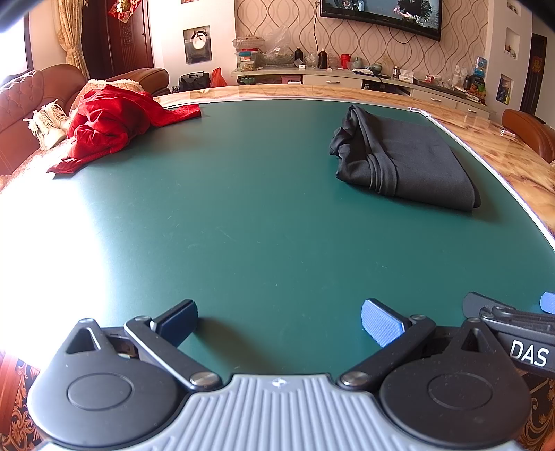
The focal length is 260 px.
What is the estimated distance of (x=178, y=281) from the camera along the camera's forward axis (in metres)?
0.170

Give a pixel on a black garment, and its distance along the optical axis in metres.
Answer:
(406, 161), 0.264 metres

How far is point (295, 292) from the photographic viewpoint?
0.164m

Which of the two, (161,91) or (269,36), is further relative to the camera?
(269,36)

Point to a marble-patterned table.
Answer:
(502, 162)

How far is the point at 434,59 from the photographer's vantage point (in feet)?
5.621

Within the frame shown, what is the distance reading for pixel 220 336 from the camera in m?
0.140

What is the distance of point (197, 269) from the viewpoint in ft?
0.582

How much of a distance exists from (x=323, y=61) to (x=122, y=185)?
84.82 inches

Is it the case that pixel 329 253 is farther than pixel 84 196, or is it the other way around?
pixel 84 196

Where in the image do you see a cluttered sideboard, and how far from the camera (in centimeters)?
[347, 74], 171.3 centimeters

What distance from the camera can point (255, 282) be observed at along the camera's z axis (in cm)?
17.0

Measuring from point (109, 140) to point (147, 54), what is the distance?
2541 mm

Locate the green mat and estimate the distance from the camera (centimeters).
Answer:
[242, 215], 22.1 centimeters

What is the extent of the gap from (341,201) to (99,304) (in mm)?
224

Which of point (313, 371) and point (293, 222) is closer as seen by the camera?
point (313, 371)

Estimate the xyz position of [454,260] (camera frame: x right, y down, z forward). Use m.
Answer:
(0.147, 0.018, 0.183)

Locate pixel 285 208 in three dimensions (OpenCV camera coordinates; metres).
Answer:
(0.005, -0.027, 0.228)

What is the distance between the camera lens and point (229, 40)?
1707mm

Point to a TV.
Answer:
(381, 13)

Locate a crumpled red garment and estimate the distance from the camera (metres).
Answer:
[111, 125], 0.328 metres

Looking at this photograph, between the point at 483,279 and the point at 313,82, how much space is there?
2064mm

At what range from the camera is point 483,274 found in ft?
0.560
